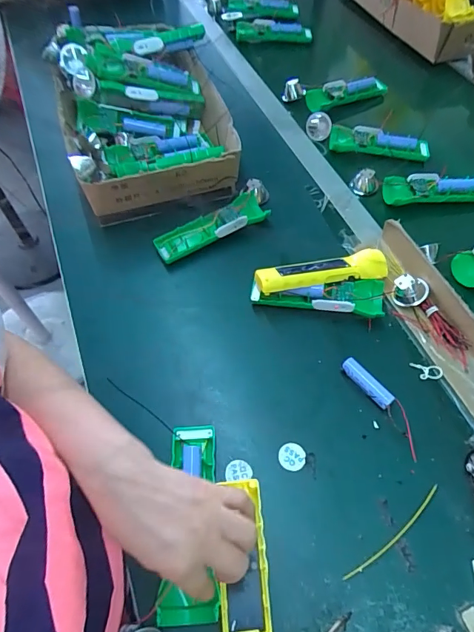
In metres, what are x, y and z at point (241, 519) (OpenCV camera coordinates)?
(0.004, 0.152, 0.322)

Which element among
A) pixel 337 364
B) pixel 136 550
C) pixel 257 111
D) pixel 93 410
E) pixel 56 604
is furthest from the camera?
pixel 257 111

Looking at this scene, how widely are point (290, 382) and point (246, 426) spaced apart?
0.231 ft

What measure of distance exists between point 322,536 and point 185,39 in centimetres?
80.4

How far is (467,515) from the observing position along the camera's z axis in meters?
0.406

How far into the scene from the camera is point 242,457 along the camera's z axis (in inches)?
17.47

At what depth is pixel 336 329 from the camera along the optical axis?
20.27 inches

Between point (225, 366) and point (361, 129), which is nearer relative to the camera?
point (225, 366)

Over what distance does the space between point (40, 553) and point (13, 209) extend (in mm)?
1568

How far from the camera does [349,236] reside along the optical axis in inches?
23.78

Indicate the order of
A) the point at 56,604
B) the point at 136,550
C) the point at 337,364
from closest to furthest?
the point at 56,604
the point at 136,550
the point at 337,364

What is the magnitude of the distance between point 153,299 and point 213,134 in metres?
0.326

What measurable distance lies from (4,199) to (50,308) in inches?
18.04

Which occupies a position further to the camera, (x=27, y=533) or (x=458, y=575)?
(x=458, y=575)

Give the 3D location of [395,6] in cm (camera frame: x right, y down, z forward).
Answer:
(35.2, -68.9, 91.2)

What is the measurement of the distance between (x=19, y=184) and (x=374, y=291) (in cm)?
140.6

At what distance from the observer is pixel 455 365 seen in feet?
1.595

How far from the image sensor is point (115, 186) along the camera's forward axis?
1.902ft

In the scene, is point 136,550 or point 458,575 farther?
point 458,575

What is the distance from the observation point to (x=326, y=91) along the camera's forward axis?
79.4 centimetres

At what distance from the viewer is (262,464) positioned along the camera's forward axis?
440mm

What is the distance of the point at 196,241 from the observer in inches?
23.43

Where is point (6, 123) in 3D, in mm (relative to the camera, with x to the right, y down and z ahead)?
(-698, -584, 1313)
